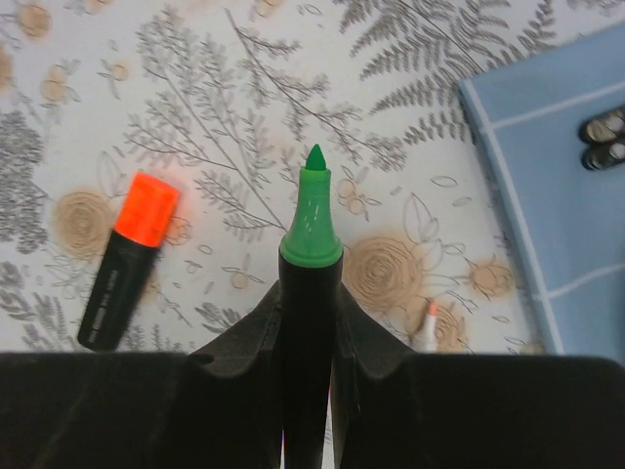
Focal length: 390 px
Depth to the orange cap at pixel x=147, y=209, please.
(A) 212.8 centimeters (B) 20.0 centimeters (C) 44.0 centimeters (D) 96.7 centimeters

(B)

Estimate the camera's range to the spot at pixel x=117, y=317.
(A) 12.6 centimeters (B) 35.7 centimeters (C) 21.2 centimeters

(C)

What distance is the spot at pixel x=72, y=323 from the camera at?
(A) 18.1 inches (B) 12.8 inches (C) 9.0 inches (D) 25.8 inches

(C)

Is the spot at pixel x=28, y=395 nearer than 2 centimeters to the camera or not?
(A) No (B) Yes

(A)

